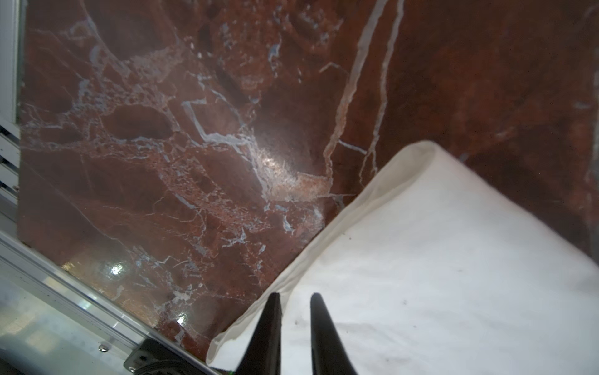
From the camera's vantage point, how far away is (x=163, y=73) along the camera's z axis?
3.57 inches

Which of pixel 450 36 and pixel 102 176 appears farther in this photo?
pixel 102 176

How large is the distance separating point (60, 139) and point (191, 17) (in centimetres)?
10.8

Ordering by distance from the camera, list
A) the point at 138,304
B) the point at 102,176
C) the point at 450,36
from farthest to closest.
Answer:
the point at 138,304, the point at 102,176, the point at 450,36

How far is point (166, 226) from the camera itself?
0.437ft

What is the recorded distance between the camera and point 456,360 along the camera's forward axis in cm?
12.6

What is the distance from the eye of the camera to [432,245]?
96 millimetres

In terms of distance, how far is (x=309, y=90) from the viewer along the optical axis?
0.270ft

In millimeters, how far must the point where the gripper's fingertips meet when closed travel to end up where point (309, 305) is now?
44

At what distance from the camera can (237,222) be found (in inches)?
4.70

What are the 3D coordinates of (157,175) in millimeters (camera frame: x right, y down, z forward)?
(-78, -6, 116)

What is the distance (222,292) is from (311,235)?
0.284ft

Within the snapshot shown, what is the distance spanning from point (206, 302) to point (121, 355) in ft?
0.54

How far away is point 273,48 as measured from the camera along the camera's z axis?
78 millimetres

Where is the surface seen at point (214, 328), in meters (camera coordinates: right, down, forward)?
(-0.071, 0.112, 0.177)

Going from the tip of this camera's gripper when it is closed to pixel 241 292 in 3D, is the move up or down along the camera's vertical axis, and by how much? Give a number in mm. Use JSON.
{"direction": "down", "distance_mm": 18}

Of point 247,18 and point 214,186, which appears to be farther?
point 214,186

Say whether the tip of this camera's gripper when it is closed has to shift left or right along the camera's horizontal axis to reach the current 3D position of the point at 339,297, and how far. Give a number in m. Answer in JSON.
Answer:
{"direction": "right", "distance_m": 0.025}

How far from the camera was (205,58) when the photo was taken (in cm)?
8.5

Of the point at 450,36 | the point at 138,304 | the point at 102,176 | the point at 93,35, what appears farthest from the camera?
the point at 138,304

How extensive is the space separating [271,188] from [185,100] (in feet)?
0.17

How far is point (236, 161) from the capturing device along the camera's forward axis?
0.10 metres

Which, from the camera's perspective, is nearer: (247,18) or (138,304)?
(247,18)

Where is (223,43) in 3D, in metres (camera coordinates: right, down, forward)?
(-0.029, -0.051, 0.081)

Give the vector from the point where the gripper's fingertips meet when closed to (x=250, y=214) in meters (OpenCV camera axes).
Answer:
(-0.025, -0.037, 0.021)

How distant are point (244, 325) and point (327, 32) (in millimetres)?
167

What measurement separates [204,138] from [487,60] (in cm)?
11.2
